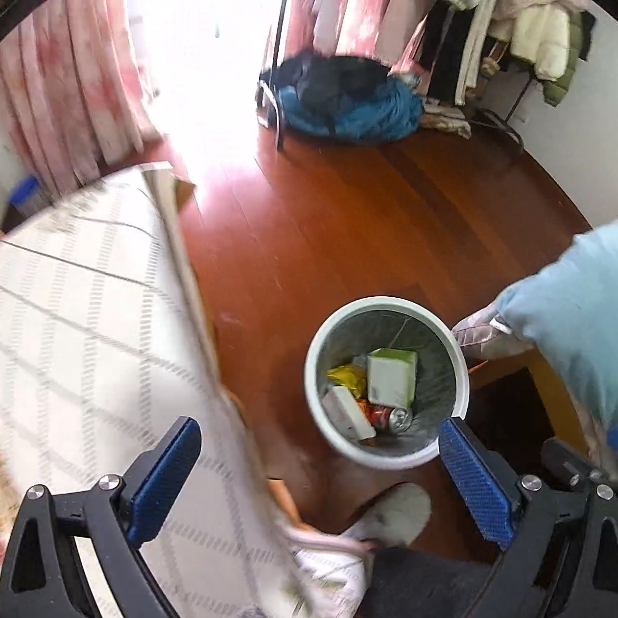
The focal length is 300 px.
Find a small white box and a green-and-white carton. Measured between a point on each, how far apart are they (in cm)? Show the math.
Small white box: at (348, 414), depth ≈ 50.6 cm
Green-and-white carton: at (392, 377), depth ≈ 50.1 cm
Offset in the image plane ≈ 9.9 cm
Depth offset = 50.6 − 50.1 = 0.5 cm
Straight-line distance = √(offset in the image plane² + depth offset²) = √(9.9² + 0.5²) = 9.9 cm
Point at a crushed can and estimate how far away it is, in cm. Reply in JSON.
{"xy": [399, 419], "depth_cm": 50.5}
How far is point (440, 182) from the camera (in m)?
1.009
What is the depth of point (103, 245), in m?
0.237
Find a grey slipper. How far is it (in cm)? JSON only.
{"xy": [394, 514], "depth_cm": 50.5}
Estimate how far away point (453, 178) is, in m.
1.035
